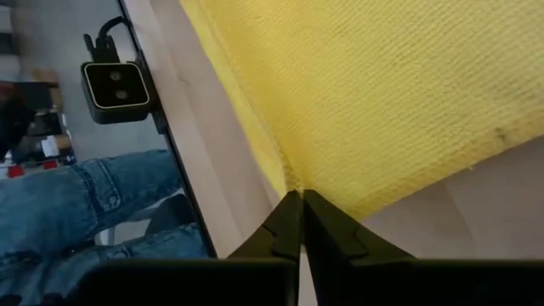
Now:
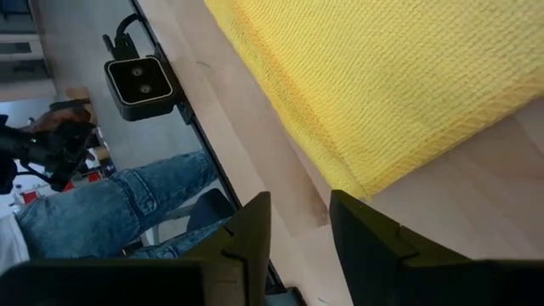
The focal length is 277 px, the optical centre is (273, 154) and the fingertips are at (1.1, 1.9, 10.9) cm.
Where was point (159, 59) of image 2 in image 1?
[139, 67]
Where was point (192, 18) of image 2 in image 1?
[178, 32]
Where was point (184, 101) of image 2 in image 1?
[160, 111]
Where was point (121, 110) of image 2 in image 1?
[92, 113]
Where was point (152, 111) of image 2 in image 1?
[125, 117]
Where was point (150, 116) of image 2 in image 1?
[123, 121]
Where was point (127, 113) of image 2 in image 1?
[99, 116]
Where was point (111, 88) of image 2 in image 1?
[86, 90]
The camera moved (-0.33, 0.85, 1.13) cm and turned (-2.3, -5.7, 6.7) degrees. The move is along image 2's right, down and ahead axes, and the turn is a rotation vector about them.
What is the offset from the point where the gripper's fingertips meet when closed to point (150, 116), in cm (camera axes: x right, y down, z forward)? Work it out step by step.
In image 1: (123, 121)
Lens distortion: small
Corrected for the turn = (123, 121) rotated by (2.3, 5.7, -6.7) degrees = (153, 127)
Parallax in y = 127 - 116 = 11 px
Pixels from centre = 127 - 154 = -27 px
Depth = (focal length * move down - pixels from centre * move ahead) / parallax = (277 * 0.85 - (-27) * 1.13) / 11 = (235.45 - (-30.51)) / 11 = 265.96 / 11 = 24.2 cm
Right of the camera = (x - centre x) * depth / focal length = (150 - 273) * 24.2 / 277 = -10.7 cm
Down from the camera = (y - centre y) * depth / focal length = (116 - 154) * 24.2 / 277 = -3.3 cm
From the fingertips = (right, down, depth) - fingertips = (-10.7, -3.3, 24.2) - (1.1, 1.9, 10.9) = (-11.8, -5.2, 13.3) cm
If I closed now, would that point be between the fingertips? no
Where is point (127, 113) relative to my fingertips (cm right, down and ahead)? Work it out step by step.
In image 1: (99, 116)
Lens distortion: small
Corrected for the turn = (99, 116) rotated by (2.3, 5.7, -6.7) degrees = (131, 125)
Parallax in y = 125 - 113 = 12 px
Pixels from centre = 125 - 154 = -29 px
Depth = (focal length * move down - pixels from centre * move ahead) / parallax = (277 * 0.85 - (-29) * 1.13) / 12 = (235.45 - (-32.77)) / 12 = 268.22 / 12 = 22.4 cm
Right of the camera = (x - centre x) * depth / focal length = (127 - 273) * 22.4 / 277 = -11.8 cm
Down from the camera = (y - centre y) * depth / focal length = (113 - 154) * 22.4 / 277 = -3.3 cm
From the fingertips = (right, down, depth) - fingertips = (-11.8, -3.3, 22.4) - (1.1, 1.9, 10.9) = (-12.9, -5.2, 11.5) cm
If I closed now, would that point be between the fingertips? no
